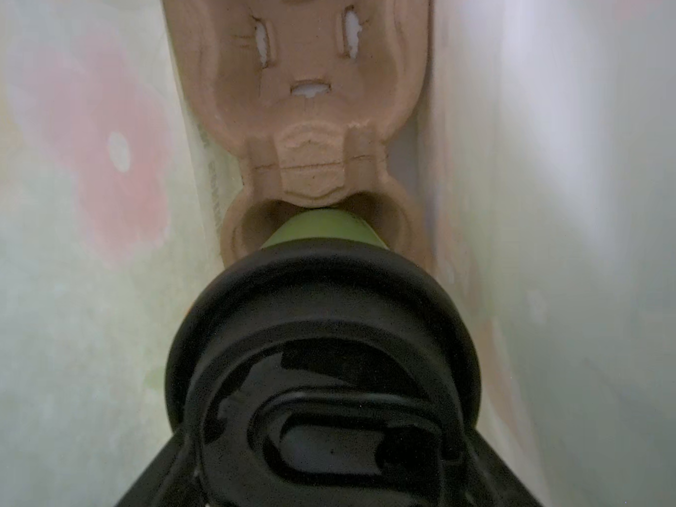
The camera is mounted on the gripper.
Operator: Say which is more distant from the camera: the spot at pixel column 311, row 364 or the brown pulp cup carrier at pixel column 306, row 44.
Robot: The brown pulp cup carrier at pixel column 306, row 44, by depth.
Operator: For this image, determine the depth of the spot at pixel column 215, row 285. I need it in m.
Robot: Depth: 0.085 meters.
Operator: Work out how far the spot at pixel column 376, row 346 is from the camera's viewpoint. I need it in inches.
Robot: Roughly 3.1 inches.
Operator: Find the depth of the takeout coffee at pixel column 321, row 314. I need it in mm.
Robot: Maybe 79 millimeters.
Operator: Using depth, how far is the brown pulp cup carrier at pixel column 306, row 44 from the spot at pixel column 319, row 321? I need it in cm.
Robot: About 14.9 centimeters apart.
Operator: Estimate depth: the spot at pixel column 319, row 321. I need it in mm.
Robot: I'd say 78 millimeters.
